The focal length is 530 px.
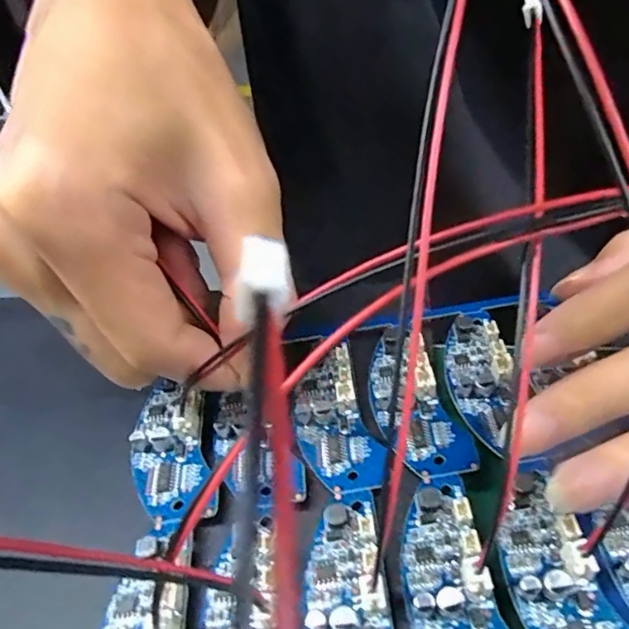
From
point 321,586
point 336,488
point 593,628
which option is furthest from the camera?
point 336,488

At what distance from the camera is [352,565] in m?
0.132

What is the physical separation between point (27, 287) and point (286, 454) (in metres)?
0.082

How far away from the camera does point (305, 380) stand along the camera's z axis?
0.183 meters

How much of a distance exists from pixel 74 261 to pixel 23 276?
2.2cm

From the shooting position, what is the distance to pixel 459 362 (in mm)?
176

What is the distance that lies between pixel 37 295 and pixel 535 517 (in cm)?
14.1

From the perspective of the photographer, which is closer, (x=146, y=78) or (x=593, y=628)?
(x=593, y=628)

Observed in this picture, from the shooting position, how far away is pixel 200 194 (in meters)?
0.149

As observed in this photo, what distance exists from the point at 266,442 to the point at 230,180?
3.05 inches

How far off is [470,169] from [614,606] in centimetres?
15.0

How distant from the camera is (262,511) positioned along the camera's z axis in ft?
0.491

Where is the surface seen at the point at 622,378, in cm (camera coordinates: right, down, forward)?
(7.7, 1.6, 12.4)

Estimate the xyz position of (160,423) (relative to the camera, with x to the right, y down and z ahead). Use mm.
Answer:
(-51, 37, 181)

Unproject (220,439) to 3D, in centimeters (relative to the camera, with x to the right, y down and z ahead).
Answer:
(-3.0, 4.1, 17.0)

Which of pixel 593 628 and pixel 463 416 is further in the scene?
pixel 463 416

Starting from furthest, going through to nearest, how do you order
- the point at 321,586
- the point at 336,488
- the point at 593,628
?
the point at 336,488 > the point at 321,586 > the point at 593,628

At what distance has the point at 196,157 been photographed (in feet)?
0.481

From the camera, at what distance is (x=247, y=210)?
5.92 inches

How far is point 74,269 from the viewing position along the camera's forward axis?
0.424 feet

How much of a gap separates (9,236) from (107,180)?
29 mm

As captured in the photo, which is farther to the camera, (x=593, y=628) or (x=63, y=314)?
(x=63, y=314)

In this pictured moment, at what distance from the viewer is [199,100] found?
0.150 m
